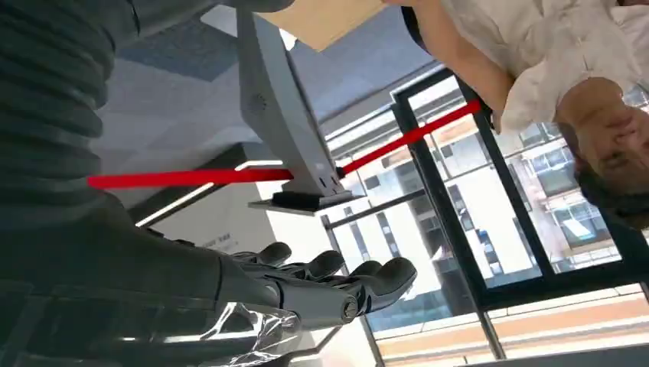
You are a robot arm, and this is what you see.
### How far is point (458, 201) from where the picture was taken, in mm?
Roughly 3473 millimeters.

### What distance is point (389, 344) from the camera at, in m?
The camera is 3.957 meters from point (389, 344).

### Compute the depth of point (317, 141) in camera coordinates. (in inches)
It's 59.2 inches away.

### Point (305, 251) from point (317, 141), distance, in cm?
Just about 218.5 centimeters.

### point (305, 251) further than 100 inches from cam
yes

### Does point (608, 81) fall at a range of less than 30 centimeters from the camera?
no

